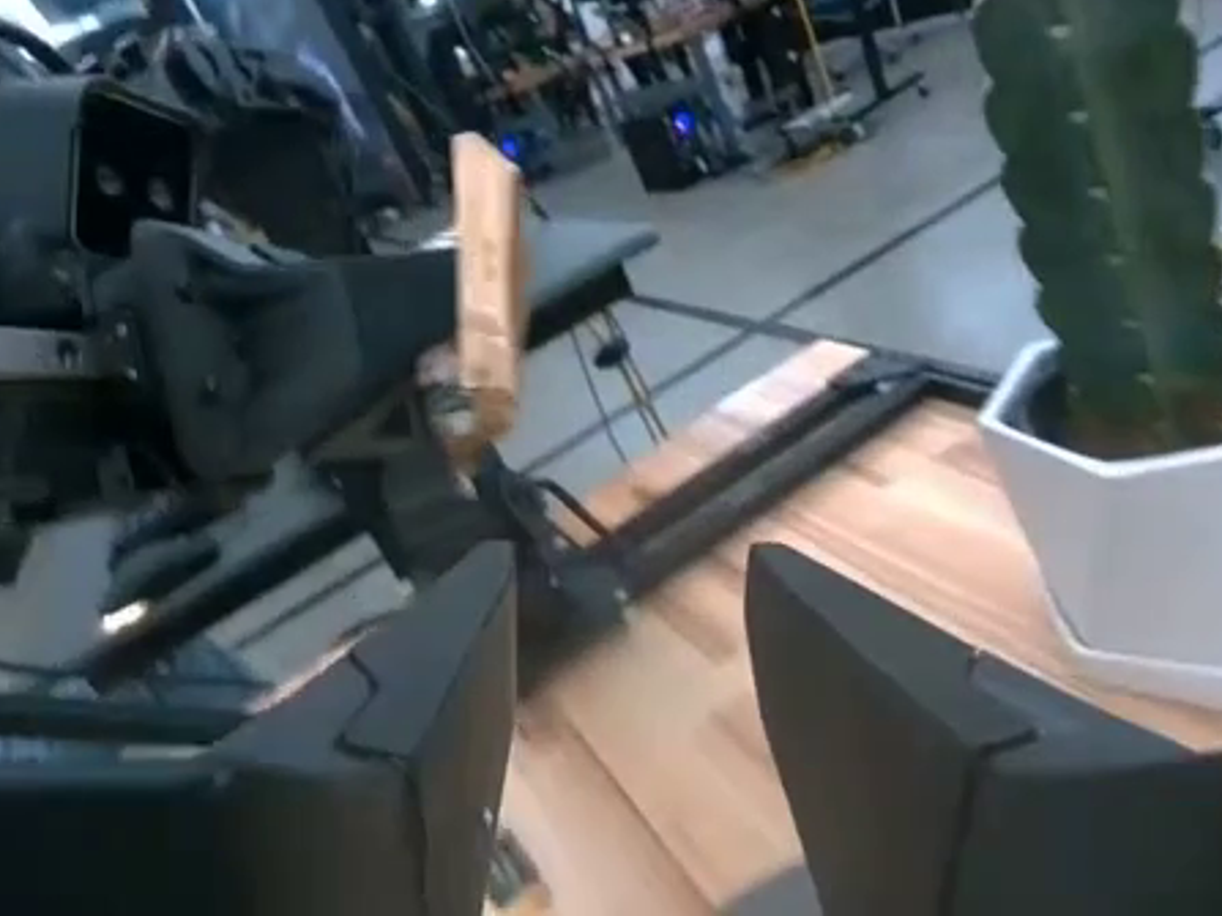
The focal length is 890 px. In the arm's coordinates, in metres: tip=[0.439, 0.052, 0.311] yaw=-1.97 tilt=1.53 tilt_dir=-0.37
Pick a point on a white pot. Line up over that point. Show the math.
White pot: at (1193, 537)
Going straight down, the gripper lands: below the image
Gap right in the image ≈ 0.176 m
Gap up in the image ≈ 0.221 m
Image right, in the arm's axes = (cos(yaw), sin(yaw)) = (cos(-1.97), sin(-1.97)) = (-0.389, -0.921)
Image up, in the arm's axes = (-sin(yaw), cos(yaw)) = (0.921, -0.389)
Move = gap right * image right + gap up * image up = 0.176 * (-0.389, -0.921) + 0.221 * (0.921, -0.389) = (0.135, -0.248) m
Target = tip + move = (0.439, 0.052) + (0.135, -0.248) = (0.574, -0.196) m
Length of the move = sqrt(0.135^2 + (-0.248)^2) = 0.282 m
Already lined up (within 0.02 m)? 0.282 >= 0.02, so no
